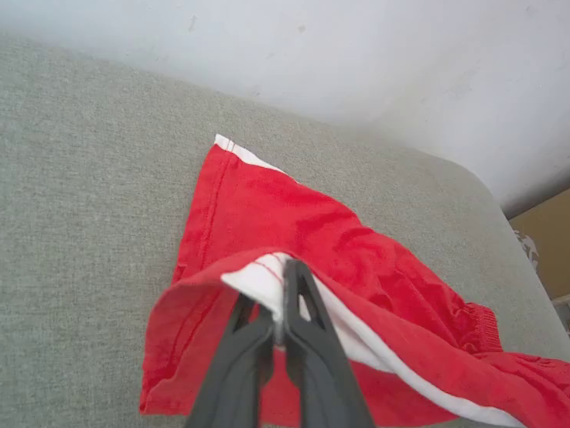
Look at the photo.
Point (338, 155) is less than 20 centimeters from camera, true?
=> no
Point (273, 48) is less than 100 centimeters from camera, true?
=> yes
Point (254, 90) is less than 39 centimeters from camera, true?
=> no
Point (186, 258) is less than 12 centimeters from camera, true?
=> no
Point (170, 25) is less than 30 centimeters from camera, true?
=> no
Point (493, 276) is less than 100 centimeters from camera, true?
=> yes
